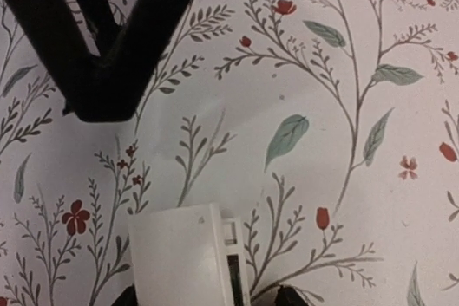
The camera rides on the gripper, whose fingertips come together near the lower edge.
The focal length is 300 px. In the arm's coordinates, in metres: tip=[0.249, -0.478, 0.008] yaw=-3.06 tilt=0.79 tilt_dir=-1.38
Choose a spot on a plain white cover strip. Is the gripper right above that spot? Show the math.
Plain white cover strip: pixel (178, 248)
Where the gripper would land: (210, 300)
Gap right in the image ≈ -0.008 m
Gap up in the image ≈ 0.019 m
Image right, in the arm's axes = (cos(yaw), sin(yaw)) = (cos(-3.06), sin(-3.06)) = (-0.997, -0.082)
Image up, in the arm's axes = (-sin(yaw), cos(yaw)) = (0.082, -0.997)
Move = gap right × image right + gap up × image up = -0.008 × (-0.997, -0.082) + 0.019 × (0.082, -0.997) = (0.010, -0.018) m
Goal = tip + move = (0.249, -0.478) + (0.010, -0.018) = (0.259, -0.496) m
Length of the move = √(0.010² + (-0.018)²) = 0.021 m
Lined up (within 0.02 m)? 0.021 ≥ 0.02, so no
